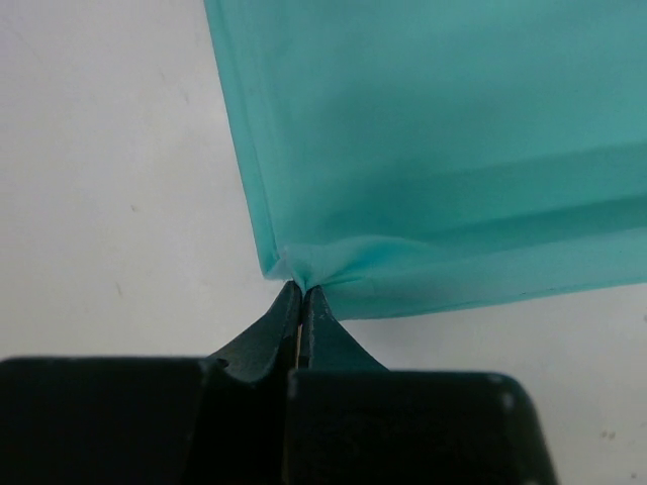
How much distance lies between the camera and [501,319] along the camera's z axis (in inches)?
8.99

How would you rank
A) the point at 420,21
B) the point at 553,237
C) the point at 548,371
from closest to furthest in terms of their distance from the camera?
the point at 420,21 → the point at 553,237 → the point at 548,371

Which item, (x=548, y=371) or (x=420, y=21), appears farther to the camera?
(x=548, y=371)

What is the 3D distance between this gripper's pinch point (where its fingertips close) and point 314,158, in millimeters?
70

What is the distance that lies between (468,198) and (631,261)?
0.327 ft

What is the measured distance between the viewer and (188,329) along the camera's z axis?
23.7cm

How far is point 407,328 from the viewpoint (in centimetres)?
23.2

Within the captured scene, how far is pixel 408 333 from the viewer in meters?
0.233

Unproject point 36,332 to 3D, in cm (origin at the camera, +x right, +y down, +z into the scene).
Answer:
(-17.6, 5.4, 24.2)

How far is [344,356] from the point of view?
0.266ft

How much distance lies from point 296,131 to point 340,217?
45 mm

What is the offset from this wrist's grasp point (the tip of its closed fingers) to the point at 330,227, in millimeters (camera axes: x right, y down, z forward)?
(10, -26, 38)

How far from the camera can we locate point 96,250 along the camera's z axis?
0.732 ft

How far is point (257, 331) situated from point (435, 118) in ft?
0.436

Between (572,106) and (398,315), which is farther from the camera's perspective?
(398,315)

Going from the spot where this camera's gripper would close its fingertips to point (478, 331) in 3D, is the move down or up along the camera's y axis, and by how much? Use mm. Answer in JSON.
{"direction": "down", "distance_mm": 33}

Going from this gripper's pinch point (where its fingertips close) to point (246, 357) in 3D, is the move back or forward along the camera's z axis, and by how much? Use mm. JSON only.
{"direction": "back", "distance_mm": 70}

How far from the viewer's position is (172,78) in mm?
193

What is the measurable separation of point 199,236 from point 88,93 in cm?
9.0

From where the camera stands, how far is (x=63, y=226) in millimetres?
219

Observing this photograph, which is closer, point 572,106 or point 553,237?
point 572,106

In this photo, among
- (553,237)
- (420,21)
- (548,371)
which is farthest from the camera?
(548,371)

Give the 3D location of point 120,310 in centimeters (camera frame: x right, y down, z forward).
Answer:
(-12.0, 3.9, 23.5)

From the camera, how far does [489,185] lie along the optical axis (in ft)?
0.617

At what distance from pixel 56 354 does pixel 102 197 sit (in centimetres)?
11.1

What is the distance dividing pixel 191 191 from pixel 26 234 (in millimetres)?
101

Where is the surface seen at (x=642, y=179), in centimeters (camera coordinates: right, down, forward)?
(15.3, -3.1, 18.7)
